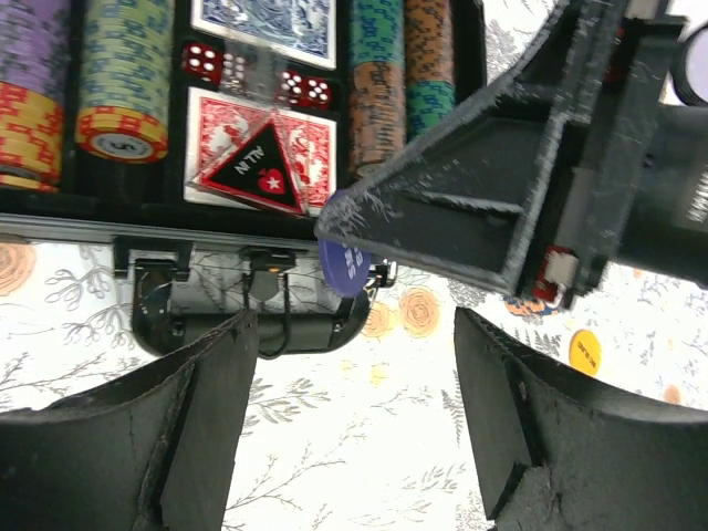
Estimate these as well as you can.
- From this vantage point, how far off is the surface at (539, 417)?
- 8.0cm
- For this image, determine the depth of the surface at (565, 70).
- 12.5cm
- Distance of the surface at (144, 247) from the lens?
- 19.9cm
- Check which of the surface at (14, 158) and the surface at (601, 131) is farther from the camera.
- The surface at (14, 158)
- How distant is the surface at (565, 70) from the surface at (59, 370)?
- 25.3cm
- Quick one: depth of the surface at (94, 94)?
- 19.8cm
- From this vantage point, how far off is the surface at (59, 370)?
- 21.5cm
